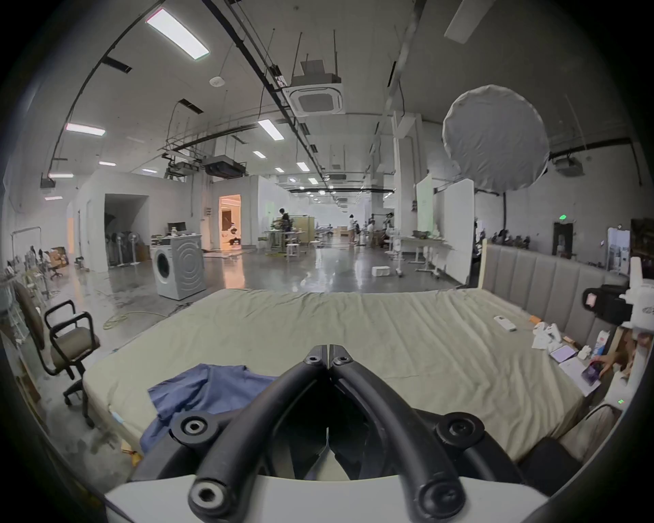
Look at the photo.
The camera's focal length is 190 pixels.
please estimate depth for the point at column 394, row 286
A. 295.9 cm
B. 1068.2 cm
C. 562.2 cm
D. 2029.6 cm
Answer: A
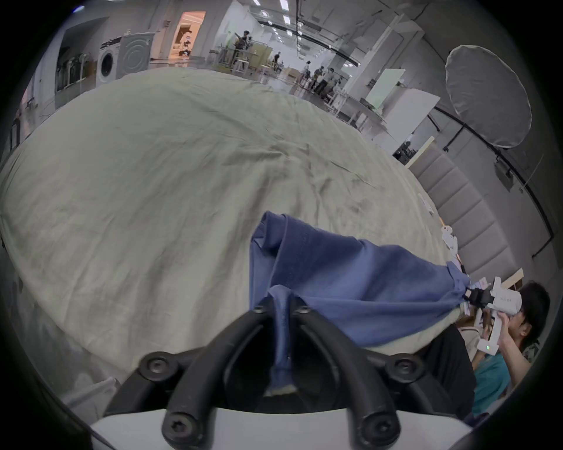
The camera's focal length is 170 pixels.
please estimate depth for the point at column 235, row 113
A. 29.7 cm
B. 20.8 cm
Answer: A
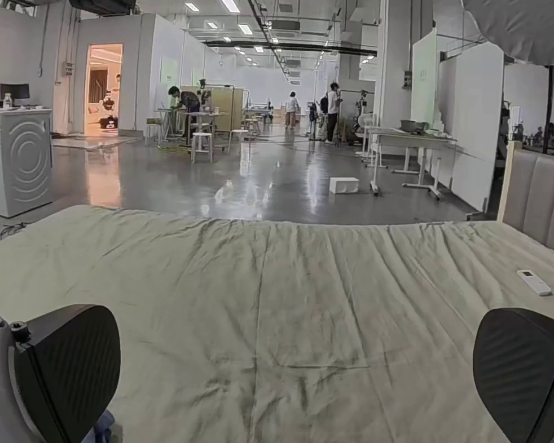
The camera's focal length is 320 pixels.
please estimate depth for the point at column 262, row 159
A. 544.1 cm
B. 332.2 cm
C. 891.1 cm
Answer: A
